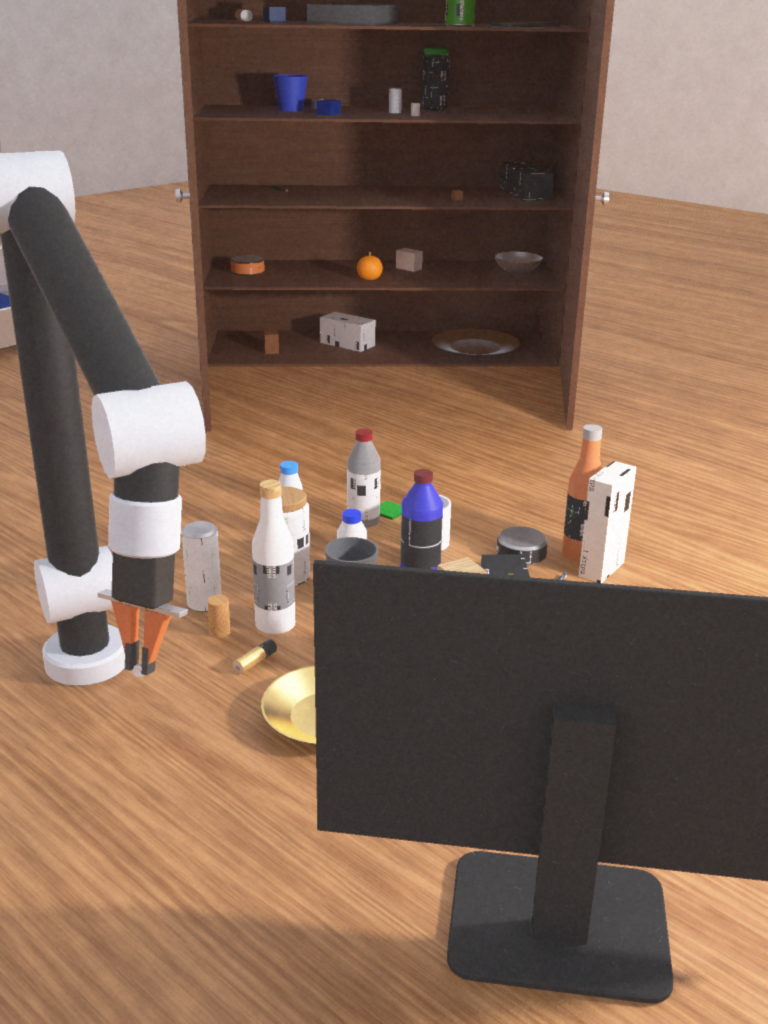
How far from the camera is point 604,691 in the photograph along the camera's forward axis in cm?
97.7

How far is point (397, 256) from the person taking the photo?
9.220ft

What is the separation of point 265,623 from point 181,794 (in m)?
0.363

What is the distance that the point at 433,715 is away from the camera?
1016mm

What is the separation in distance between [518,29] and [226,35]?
0.733 metres

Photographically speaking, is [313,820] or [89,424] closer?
[313,820]

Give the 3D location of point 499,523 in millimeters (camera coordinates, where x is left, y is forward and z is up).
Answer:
(-208, 1942, -21)

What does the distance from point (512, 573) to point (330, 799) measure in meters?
0.719

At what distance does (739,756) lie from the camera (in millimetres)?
987

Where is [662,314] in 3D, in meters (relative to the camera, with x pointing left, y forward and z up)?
(-0.825, 3.198, 0.585)

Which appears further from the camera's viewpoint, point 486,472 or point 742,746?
point 486,472

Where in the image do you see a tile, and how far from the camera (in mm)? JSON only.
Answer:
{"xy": [390, 510], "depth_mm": 1969}

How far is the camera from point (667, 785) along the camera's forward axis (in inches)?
39.87

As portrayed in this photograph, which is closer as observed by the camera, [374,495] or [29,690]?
[29,690]

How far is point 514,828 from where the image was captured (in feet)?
3.482

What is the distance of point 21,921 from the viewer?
1.108 m

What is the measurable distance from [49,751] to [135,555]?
37.8cm

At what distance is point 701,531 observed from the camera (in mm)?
1925
